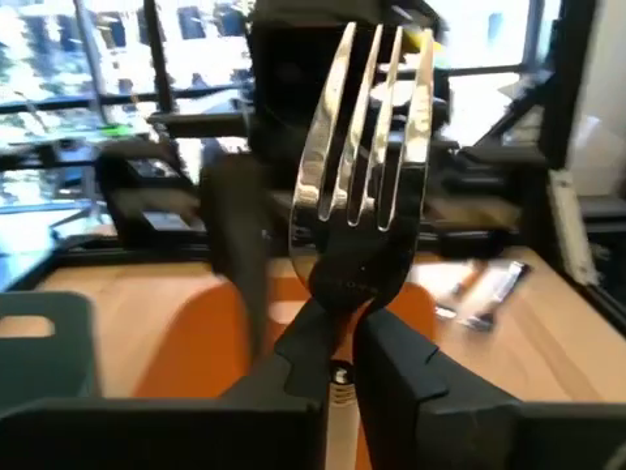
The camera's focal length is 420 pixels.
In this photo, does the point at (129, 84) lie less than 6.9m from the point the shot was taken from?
yep
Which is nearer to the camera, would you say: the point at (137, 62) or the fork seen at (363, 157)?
the fork seen at (363, 157)
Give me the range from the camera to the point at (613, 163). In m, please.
3.12m
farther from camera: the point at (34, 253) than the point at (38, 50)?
nope
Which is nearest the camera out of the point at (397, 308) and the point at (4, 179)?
the point at (397, 308)
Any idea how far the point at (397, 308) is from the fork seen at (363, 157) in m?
0.24m
